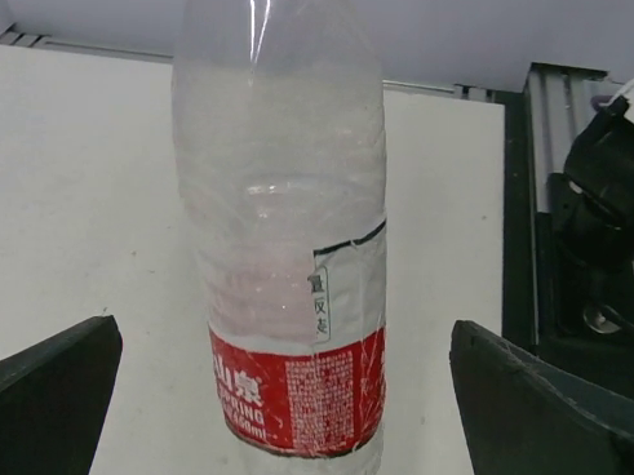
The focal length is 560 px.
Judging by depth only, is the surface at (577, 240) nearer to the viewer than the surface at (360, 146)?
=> no
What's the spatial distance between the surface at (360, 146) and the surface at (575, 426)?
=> About 93 mm.
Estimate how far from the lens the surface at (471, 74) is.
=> 742 mm or so.
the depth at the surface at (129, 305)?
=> Close to 483 mm.
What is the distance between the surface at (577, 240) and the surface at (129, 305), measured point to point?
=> Around 394 mm, point to point.
